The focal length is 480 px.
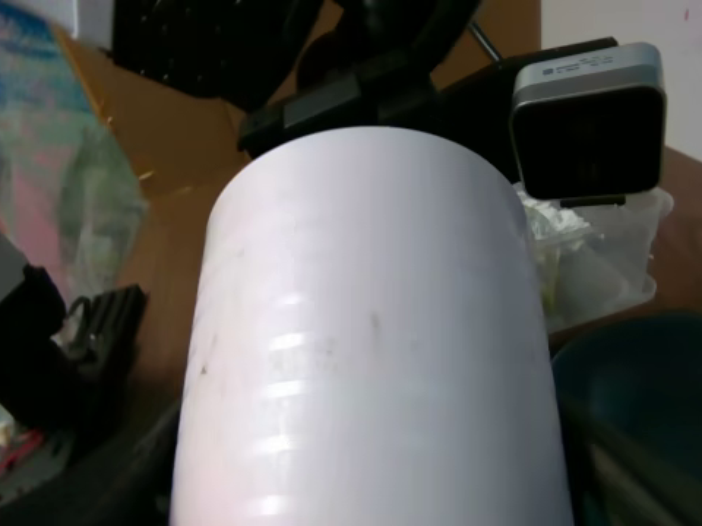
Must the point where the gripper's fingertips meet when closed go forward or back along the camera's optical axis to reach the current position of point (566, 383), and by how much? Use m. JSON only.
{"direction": "forward", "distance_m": 0.234}

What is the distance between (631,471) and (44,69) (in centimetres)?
99.3

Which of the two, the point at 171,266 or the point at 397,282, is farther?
the point at 171,266

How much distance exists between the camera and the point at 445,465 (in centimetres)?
6.3

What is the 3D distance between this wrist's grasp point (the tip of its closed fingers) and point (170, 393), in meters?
0.424

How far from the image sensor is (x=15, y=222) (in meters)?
0.884

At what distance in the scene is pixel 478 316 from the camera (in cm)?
7.7

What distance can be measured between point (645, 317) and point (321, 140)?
13.40 inches

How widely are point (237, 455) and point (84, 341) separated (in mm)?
529

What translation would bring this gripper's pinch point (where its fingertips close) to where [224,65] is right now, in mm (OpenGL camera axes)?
(-54, 117, -103)

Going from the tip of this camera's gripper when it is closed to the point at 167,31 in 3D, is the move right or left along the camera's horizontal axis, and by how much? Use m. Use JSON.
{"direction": "left", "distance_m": 0.075}

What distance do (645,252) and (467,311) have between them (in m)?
0.405

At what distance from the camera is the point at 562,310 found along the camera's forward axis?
1.418 feet

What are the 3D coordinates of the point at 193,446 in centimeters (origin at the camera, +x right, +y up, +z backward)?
(-2.5, -2.9, -7.6)

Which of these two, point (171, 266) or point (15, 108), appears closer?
point (171, 266)

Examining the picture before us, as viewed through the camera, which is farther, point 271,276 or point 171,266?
point 171,266

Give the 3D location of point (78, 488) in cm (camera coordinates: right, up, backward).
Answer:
(-4.2, -3.5, -7.4)

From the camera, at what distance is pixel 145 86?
0.793 metres

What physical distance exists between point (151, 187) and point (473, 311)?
92.0cm

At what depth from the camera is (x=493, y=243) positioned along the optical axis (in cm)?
8.6

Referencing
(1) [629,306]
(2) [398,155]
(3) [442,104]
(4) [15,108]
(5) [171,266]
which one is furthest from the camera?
(4) [15,108]

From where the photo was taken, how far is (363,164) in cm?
8.6

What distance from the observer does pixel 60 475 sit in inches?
2.69

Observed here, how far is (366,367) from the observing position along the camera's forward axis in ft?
0.225

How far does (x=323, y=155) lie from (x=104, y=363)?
1.576ft

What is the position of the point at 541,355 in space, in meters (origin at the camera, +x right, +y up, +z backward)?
(0.035, -0.017, -0.085)

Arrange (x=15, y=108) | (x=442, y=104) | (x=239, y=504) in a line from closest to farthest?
(x=239, y=504), (x=442, y=104), (x=15, y=108)
